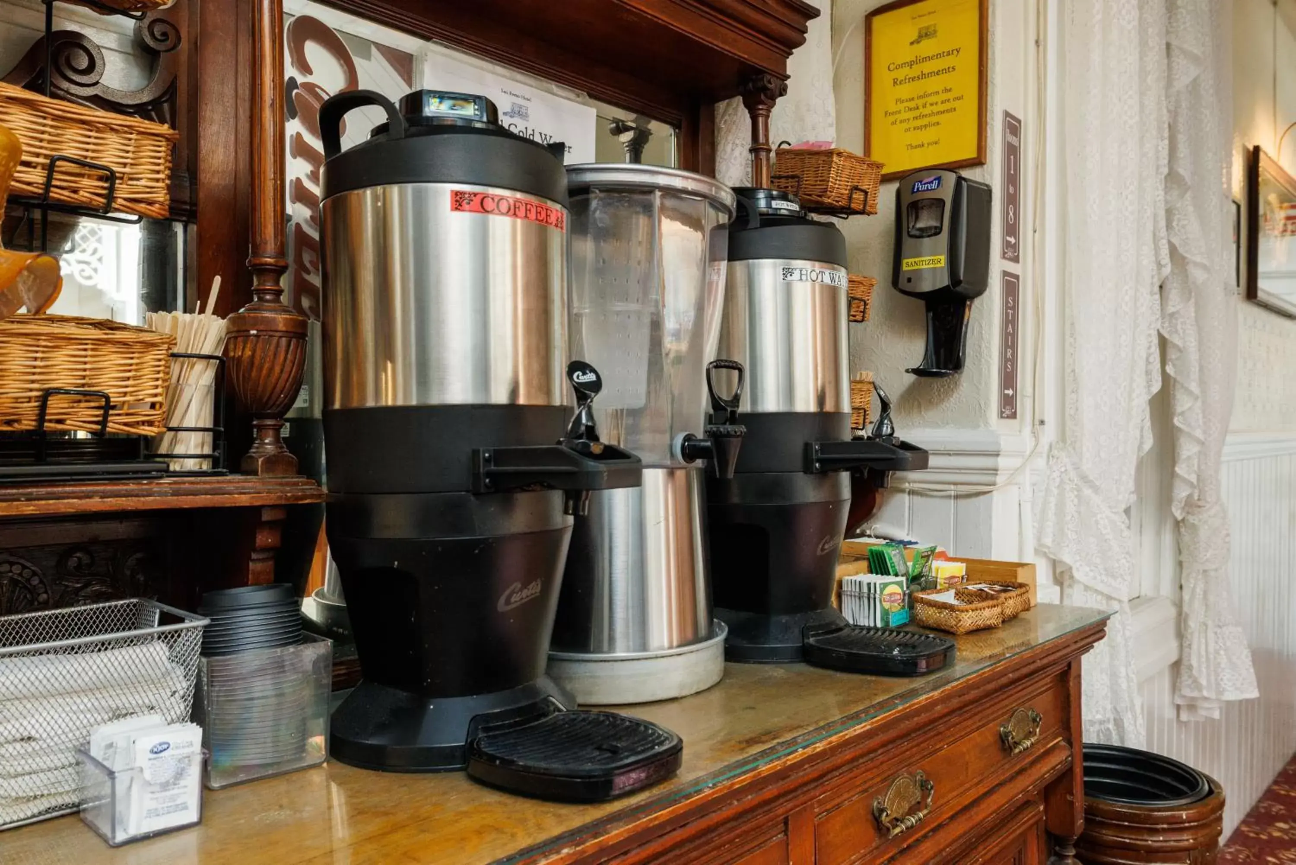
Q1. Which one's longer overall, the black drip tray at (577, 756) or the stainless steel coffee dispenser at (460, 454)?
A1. the stainless steel coffee dispenser

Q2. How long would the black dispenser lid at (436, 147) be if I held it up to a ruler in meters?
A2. 0.21 m

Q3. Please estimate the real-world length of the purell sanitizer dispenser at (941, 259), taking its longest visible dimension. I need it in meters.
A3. 0.32 m

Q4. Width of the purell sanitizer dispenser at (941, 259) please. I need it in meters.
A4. 0.15 m

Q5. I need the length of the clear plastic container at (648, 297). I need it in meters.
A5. 0.32 m

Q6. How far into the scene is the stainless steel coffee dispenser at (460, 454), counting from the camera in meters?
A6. 1.24 m

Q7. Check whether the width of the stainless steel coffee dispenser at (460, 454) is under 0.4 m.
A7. yes

